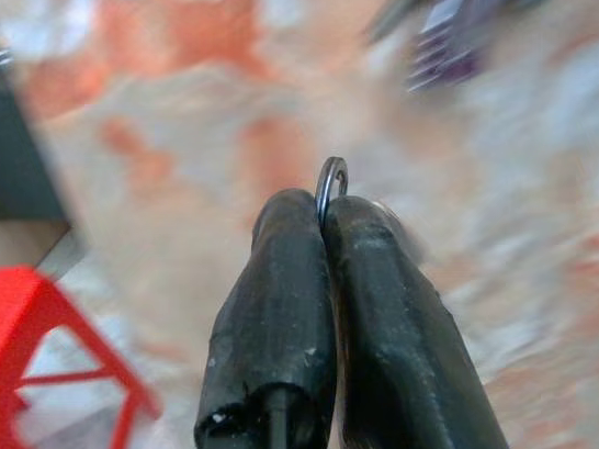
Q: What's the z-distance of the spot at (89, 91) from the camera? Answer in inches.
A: 7.5
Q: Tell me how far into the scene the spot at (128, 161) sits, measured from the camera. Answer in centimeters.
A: 20.9
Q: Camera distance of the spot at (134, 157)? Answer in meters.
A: 0.207
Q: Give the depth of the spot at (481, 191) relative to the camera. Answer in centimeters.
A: 20.9
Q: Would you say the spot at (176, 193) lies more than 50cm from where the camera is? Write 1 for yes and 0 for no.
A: 0
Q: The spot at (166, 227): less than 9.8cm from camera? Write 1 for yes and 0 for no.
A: 0
